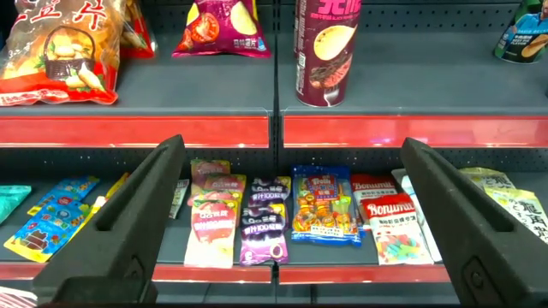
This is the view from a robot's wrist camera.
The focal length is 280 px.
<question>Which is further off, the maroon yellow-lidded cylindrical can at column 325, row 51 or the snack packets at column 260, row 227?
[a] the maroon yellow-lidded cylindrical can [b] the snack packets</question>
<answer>[b] the snack packets</answer>
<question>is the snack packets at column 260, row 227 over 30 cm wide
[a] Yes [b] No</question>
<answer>[b] No</answer>
